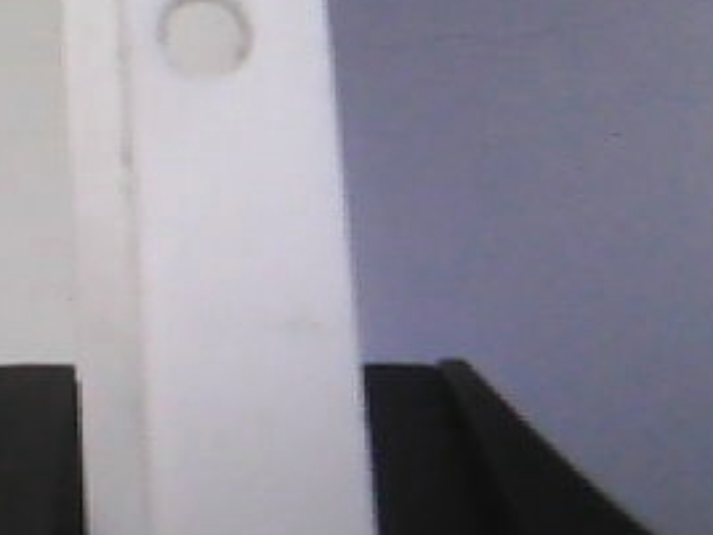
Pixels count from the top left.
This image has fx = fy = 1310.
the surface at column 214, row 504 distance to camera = 3.1 inches
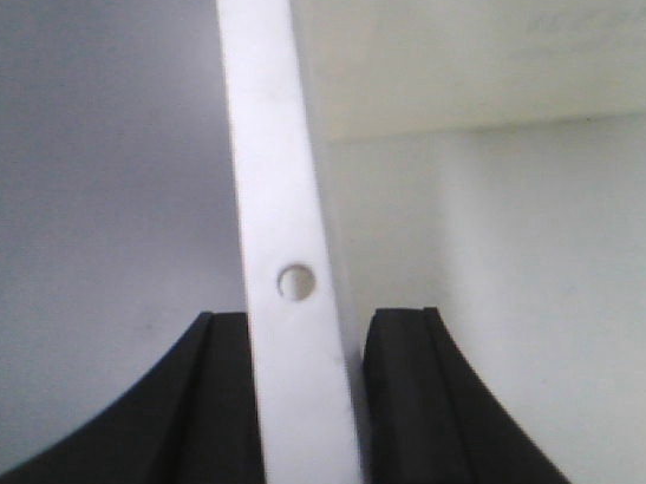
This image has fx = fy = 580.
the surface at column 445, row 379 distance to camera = 3.7 inches
